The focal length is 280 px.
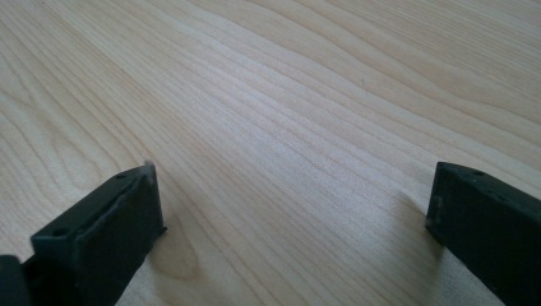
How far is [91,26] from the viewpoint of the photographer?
14.8cm

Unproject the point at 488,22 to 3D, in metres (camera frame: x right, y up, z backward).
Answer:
(0.116, 0.070, -0.146)

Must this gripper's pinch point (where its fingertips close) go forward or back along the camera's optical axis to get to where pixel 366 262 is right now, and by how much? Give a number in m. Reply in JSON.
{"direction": "back", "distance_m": 0.020}

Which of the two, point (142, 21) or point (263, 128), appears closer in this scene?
point (263, 128)

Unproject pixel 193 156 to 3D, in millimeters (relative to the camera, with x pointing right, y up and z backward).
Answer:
(-30, -1, -111)

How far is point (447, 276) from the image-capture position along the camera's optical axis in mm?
90

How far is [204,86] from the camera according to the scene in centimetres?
12.7

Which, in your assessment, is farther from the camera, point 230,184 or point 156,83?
point 156,83

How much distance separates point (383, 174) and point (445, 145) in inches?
1.21

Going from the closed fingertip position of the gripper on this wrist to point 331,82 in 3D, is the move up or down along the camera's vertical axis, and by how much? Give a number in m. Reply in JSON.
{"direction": "up", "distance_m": 0.041}

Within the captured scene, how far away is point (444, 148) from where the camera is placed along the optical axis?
0.368 ft

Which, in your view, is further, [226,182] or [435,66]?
[435,66]

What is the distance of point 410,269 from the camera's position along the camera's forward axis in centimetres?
9.1

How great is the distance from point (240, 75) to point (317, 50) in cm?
4.1

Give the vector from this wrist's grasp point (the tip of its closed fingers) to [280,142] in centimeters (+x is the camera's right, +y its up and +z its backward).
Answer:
(-0.5, 1.3, -0.1)

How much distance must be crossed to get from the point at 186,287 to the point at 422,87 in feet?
0.42

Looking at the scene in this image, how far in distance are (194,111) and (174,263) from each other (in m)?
0.06

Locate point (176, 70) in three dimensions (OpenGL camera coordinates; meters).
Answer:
(-0.044, 0.040, -0.132)

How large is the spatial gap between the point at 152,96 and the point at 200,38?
0.04 meters

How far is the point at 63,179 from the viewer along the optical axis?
4.10 inches

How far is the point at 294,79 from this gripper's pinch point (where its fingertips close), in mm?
46

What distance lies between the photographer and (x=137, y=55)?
137 millimetres

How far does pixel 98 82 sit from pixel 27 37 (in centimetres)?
5.5

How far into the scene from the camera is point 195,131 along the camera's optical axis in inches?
4.55

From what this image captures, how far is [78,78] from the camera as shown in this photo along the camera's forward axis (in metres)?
0.13
